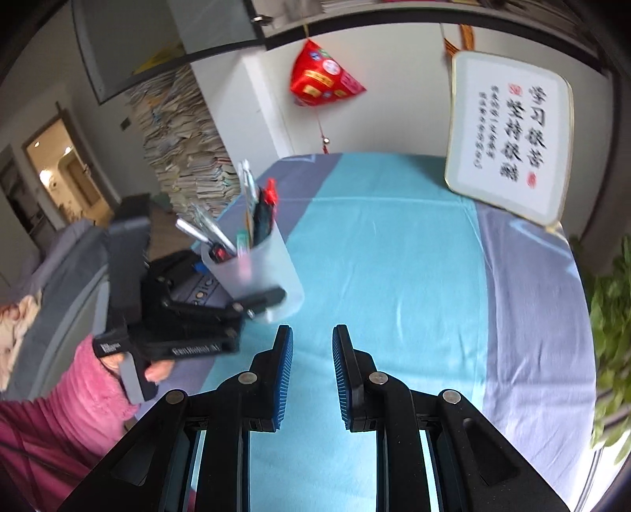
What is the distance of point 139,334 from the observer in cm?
13.4

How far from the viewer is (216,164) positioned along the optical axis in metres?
1.018

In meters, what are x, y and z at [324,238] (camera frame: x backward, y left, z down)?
(-0.311, -0.013, -0.040)

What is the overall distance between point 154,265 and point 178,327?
3.83 inches

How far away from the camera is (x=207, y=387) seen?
0.674 ft

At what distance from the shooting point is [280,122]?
2.247 feet

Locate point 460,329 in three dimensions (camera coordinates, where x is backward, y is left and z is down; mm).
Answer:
(-185, -132, 54)

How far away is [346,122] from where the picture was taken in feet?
1.986

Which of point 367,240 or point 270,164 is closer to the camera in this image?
point 367,240

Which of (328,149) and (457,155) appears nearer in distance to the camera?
(457,155)

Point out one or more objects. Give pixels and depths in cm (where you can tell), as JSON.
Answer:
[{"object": "framed calligraphy board", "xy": [508, 133]}, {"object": "plant", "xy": [611, 308]}, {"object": "red pyramid ornament", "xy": [322, 79], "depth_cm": 43.8}]

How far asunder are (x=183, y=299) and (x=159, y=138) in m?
1.263

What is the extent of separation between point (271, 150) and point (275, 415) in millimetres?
805

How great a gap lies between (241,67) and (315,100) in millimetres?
278

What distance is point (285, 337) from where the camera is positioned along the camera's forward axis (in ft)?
0.351

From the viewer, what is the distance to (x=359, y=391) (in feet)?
0.243

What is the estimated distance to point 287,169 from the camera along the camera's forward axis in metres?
0.494

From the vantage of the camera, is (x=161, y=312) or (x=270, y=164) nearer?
(x=161, y=312)
